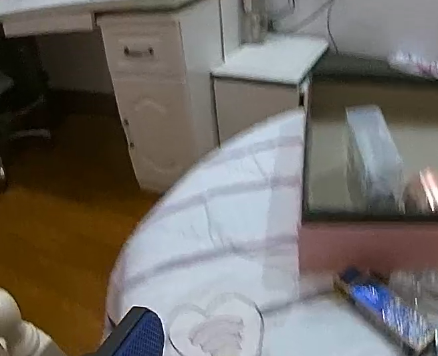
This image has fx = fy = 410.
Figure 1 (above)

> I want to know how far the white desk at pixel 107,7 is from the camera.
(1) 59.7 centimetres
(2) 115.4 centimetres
(2)
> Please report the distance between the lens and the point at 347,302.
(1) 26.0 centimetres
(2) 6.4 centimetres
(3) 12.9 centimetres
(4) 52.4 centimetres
(1)
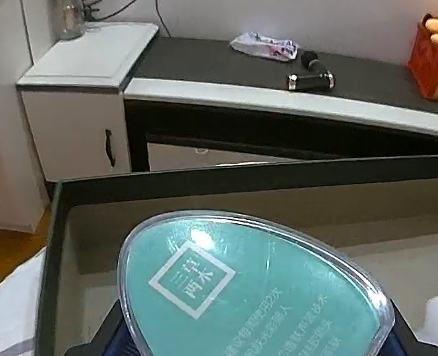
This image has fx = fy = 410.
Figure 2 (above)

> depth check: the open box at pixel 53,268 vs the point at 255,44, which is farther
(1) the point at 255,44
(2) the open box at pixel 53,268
(1)
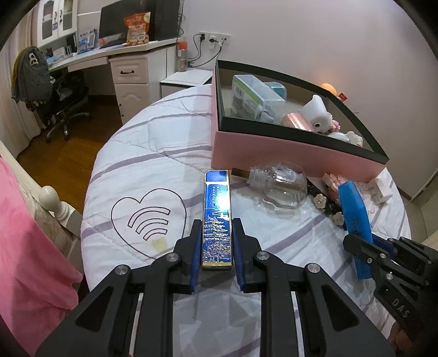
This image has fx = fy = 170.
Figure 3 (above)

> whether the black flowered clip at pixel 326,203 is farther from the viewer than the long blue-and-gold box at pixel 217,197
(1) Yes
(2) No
(1)
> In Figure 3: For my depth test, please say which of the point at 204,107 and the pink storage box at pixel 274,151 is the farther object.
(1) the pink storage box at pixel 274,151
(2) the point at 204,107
(2)
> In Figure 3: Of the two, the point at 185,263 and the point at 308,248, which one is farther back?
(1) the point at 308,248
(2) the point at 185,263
(1)
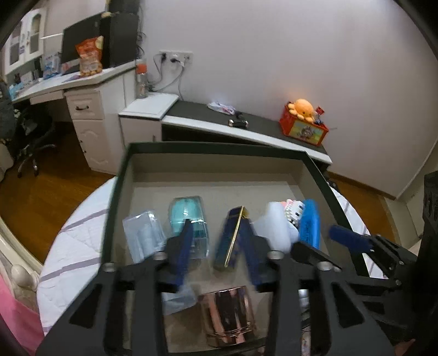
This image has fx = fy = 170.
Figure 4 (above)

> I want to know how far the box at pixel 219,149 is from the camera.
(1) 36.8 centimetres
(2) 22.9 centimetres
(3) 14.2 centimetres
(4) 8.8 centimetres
(2)
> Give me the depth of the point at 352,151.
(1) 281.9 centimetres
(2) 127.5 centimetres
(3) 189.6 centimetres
(2)
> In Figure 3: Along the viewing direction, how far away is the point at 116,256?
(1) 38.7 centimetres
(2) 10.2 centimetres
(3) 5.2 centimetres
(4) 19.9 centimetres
(2)
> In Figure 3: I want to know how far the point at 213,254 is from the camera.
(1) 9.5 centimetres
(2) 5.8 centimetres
(1)
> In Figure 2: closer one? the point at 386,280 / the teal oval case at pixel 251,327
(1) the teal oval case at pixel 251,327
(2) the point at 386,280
(1)
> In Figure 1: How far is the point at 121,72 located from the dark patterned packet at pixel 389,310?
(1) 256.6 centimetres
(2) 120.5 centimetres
(2)
